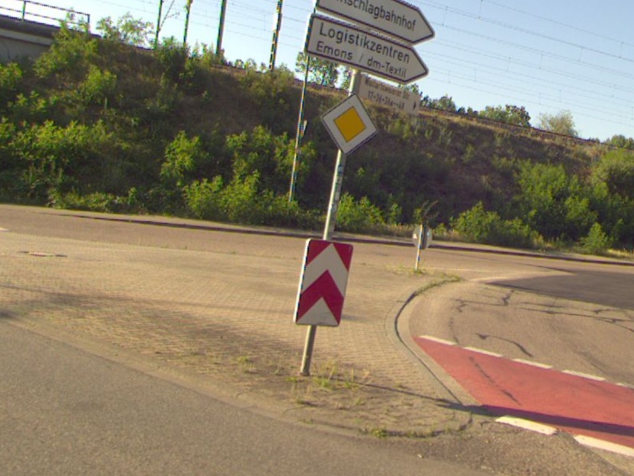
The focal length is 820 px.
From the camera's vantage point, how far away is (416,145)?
1590 inches

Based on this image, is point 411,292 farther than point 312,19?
Yes

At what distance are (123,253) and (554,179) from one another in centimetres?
2921

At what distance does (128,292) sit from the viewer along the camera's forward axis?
11585 mm

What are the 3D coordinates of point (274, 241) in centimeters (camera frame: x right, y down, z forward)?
(-118, 10, 2470)

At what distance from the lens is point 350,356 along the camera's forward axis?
347 inches

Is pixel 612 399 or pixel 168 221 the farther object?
pixel 168 221

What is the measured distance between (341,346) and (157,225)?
54.6 feet

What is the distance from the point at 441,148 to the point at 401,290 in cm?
2646

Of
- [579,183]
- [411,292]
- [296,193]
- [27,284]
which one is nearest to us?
[27,284]

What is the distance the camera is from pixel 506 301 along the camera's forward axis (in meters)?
17.0

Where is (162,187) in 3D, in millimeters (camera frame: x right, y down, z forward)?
(-5183, -1669, 29054)

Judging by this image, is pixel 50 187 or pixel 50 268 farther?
pixel 50 187

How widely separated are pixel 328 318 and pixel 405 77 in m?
2.31

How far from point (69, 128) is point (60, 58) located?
22.4 ft

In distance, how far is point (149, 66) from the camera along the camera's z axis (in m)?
36.9

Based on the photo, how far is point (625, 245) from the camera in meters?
39.6

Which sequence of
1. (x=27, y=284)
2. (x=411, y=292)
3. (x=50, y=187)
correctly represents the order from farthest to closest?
(x=50, y=187) > (x=411, y=292) > (x=27, y=284)

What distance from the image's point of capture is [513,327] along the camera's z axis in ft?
43.0

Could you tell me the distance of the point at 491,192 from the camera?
39.2 meters

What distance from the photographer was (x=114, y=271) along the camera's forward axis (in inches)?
544

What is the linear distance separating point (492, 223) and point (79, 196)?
15.4m

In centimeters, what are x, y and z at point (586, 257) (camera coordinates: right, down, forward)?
(1136, 81, 3330)
